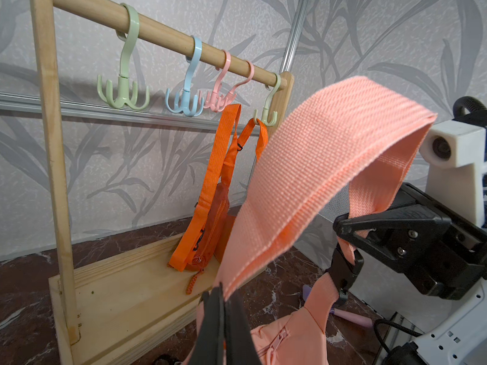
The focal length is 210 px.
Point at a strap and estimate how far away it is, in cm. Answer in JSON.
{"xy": [229, 118], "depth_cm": 50.5}
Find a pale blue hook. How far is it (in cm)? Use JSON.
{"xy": [194, 112], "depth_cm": 39.1}
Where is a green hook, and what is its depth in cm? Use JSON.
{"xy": [124, 99], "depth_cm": 32.0}
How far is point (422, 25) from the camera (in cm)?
59.9
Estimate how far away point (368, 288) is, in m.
0.76
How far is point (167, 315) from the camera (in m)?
0.51
